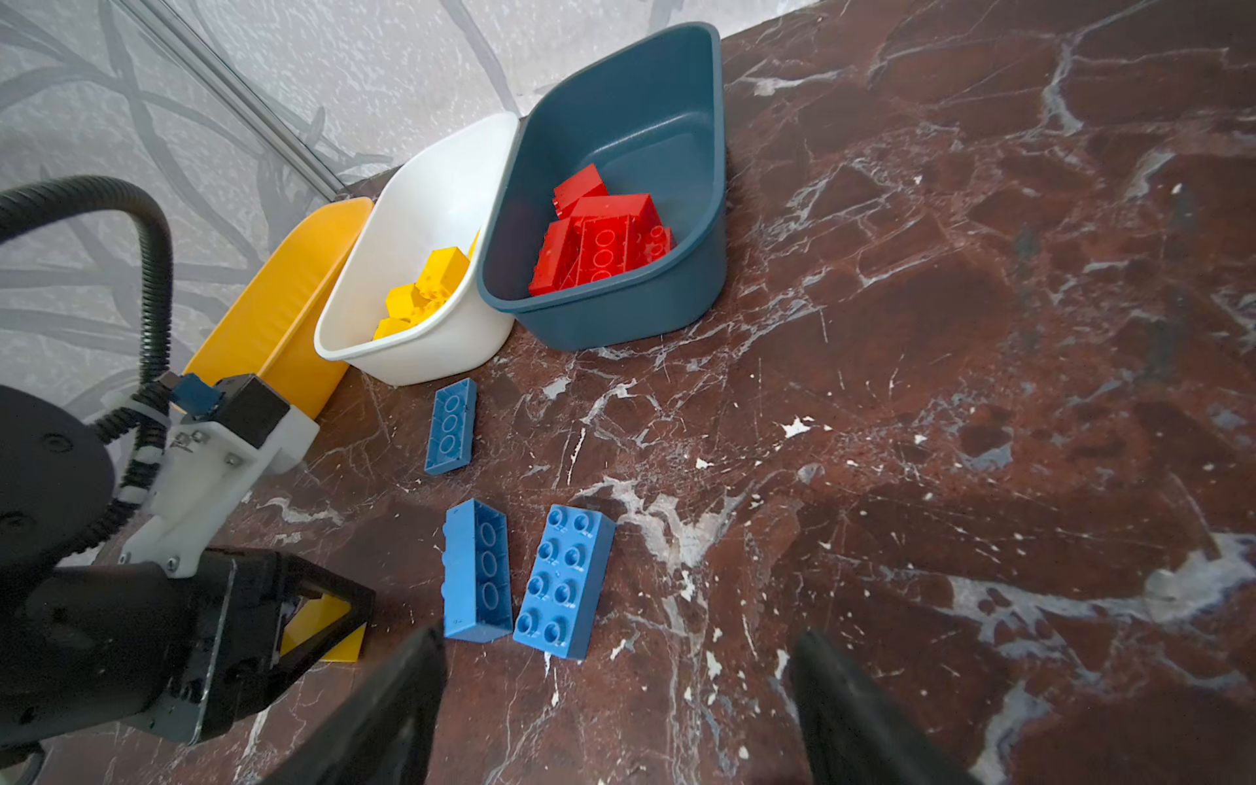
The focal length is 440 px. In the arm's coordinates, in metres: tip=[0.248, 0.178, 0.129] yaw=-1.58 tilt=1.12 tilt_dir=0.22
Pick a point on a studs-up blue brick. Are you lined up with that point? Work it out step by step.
Studs-up blue brick: at (564, 584)
Where the gripper would land if it went straight down: (732, 681)
Gap right in the image ≈ -0.068 m
Gap up in the image ≈ 0.038 m
Image right, in the arm's axes = (cos(yaw), sin(yaw)) = (cos(-1.58), sin(-1.58)) = (-0.009, -1.000)
Image up, in the arm's axes = (-sin(yaw), cos(yaw)) = (1.000, -0.009)
Move = gap right * image right + gap up * image up = -0.068 * (-0.009, -1.000) + 0.038 * (1.000, -0.009) = (0.039, 0.068) m
New position = tip + move = (0.248, 0.178) + (0.039, 0.068) = (0.287, 0.246) m
Distance to move = sqrt(0.039^2 + 0.068^2) = 0.078 m
Lined up (within 0.02 m)? 0.078 >= 0.02, so no
